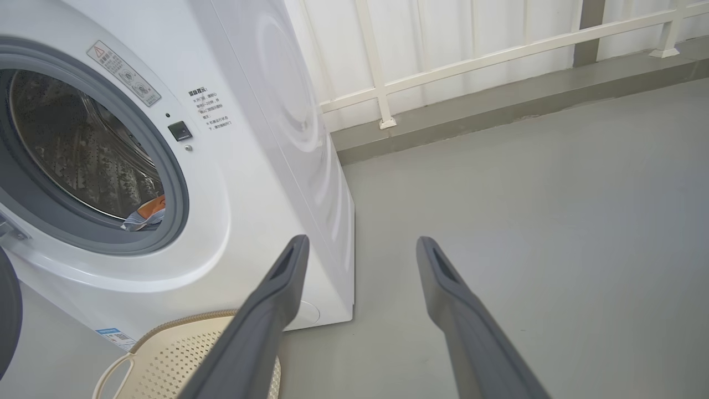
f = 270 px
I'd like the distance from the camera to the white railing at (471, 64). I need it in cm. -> 101.3 cm, roughly.
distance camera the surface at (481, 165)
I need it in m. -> About 0.830 m from the camera.
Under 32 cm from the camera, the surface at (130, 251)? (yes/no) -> No
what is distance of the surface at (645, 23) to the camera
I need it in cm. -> The depth is 88.6 cm.
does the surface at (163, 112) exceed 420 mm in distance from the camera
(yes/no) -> No
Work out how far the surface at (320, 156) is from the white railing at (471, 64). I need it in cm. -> roughly 79.2 cm
